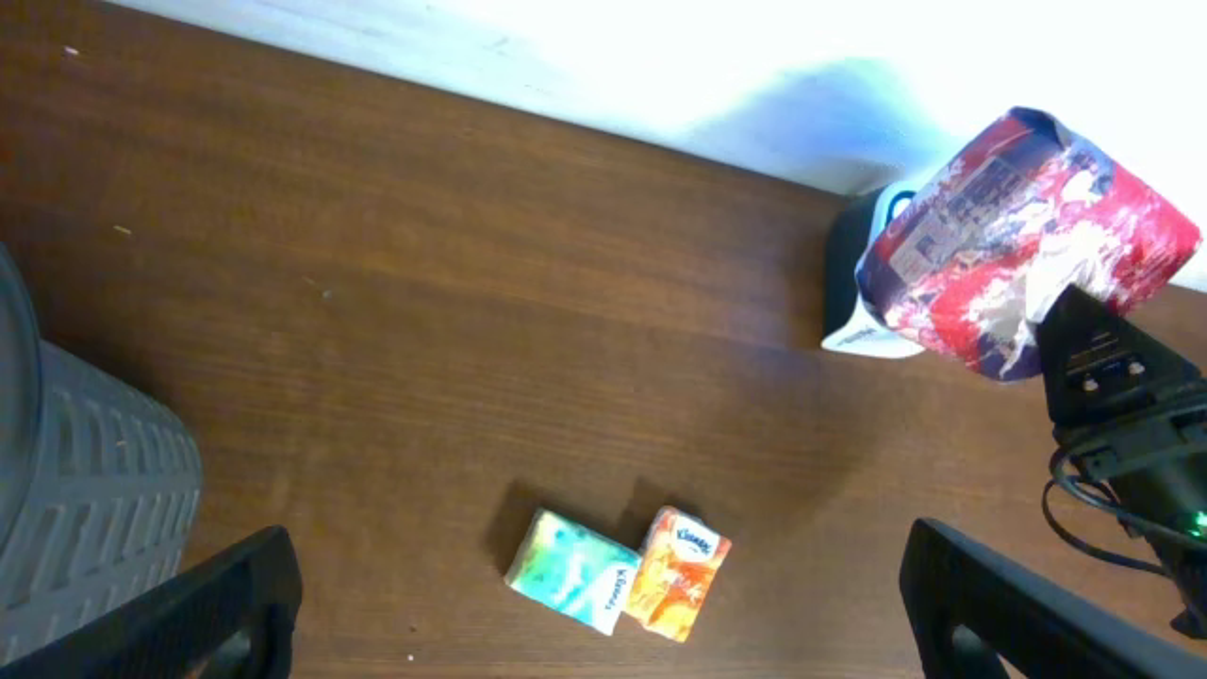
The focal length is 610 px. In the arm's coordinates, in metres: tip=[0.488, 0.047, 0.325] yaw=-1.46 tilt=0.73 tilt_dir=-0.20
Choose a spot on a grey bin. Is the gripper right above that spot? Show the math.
Grey bin: pixel (99, 449)
Spot straight below the gripper: (469, 499)
Error right in the picture ≈ -0.145 m
Error up in the picture ≈ 0.020 m
Picture right, in the arm's axes = (cos(yaw), sin(yaw)) = (cos(-1.46), sin(-1.46)) = (0.111, -0.994)
Picture up, in the arm's axes = (-sin(yaw), cos(yaw)) = (0.994, 0.111)
Move = error right * picture right + error up * picture up = -0.145 * (0.111, -0.994) + 0.020 * (0.994, 0.111) = (0.004, 0.146) m
Goal = tip + move = (0.488, 0.047) + (0.004, 0.146) = (0.492, 0.193) m
Length of the move = sqrt(0.004^2 + 0.146^2) = 0.146 m
Lined up (within 0.02 m)? 0.146 >= 0.02, so no
